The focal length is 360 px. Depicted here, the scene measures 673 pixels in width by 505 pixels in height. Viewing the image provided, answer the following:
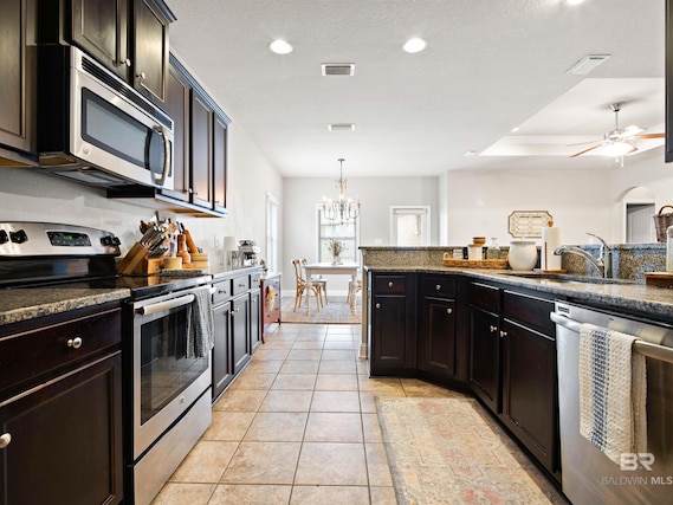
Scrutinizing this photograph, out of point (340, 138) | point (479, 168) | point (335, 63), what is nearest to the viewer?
point (335, 63)

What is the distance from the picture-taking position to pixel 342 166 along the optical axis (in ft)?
22.9

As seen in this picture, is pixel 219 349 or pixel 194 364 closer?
pixel 194 364

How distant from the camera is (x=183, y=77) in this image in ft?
8.02

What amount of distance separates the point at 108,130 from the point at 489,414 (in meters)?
2.66

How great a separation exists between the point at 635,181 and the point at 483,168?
2749mm

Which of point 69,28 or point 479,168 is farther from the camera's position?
point 479,168

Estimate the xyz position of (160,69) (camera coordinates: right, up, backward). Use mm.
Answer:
(-983, 1020, -1974)

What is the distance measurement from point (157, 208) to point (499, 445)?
268 cm

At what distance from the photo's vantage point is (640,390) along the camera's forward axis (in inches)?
44.0

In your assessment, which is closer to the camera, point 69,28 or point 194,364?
point 69,28

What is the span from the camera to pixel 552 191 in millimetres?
7567

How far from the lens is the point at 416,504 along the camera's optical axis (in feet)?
5.09

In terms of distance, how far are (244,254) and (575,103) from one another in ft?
14.5

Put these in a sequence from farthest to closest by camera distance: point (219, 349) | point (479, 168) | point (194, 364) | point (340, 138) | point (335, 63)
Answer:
point (479, 168) > point (340, 138) > point (335, 63) > point (219, 349) > point (194, 364)

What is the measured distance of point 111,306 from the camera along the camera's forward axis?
1.26 metres

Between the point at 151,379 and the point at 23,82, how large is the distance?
3.93 feet

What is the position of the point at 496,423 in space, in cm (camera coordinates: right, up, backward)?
(97, -105, -226)

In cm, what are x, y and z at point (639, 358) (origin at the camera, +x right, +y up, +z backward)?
(90, -32, -112)

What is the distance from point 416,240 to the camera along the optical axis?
8310mm

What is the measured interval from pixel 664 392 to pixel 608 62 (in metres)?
2.95

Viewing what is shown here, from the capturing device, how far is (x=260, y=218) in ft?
19.2

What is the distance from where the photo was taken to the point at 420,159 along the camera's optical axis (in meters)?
6.45
